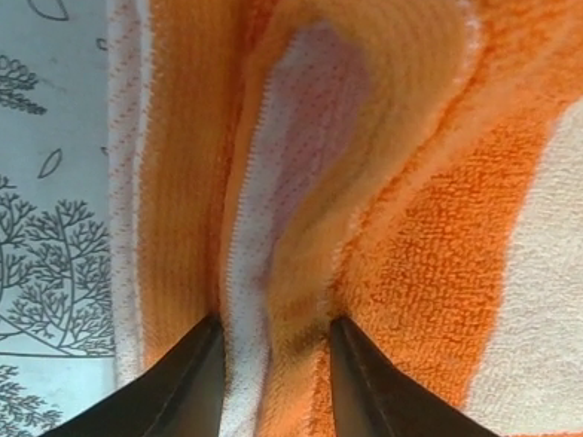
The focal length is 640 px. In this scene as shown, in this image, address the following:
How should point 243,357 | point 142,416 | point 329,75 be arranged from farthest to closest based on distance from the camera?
point 243,357 → point 329,75 → point 142,416

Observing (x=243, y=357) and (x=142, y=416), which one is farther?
(x=243, y=357)

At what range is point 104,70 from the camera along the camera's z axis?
0.384ft

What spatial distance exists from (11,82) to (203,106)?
34 mm

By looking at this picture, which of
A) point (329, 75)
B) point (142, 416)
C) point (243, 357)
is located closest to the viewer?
point (142, 416)

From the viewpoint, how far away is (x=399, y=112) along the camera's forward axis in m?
0.108

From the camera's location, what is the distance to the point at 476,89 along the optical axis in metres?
0.109

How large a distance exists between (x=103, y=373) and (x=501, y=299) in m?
0.099

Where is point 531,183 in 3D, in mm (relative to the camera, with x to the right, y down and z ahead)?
(49, -7, 130)

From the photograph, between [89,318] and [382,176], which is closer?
[382,176]

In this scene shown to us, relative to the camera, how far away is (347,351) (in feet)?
0.387

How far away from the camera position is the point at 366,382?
0.325ft

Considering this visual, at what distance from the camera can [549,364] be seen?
160 mm

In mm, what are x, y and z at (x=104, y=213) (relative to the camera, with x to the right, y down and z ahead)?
(-39, -1, 134)

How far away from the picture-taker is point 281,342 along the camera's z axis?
0.139 metres

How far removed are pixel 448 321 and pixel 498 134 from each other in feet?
0.149

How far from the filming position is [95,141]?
124 millimetres

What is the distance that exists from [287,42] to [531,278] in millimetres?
77

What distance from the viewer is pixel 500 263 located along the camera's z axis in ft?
0.455

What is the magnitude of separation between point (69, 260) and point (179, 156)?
3.8 centimetres

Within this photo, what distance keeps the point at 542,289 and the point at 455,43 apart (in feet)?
0.228

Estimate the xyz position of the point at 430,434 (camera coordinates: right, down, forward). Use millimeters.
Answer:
(17, 27, 79)

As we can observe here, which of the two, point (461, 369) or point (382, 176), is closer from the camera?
point (382, 176)
